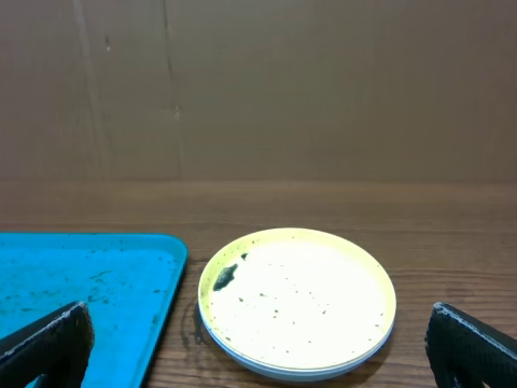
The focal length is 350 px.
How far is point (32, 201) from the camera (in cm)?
57.0
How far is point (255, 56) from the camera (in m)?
0.538
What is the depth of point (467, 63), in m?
0.515
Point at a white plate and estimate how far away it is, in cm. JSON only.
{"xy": [297, 303], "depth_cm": 33.3}
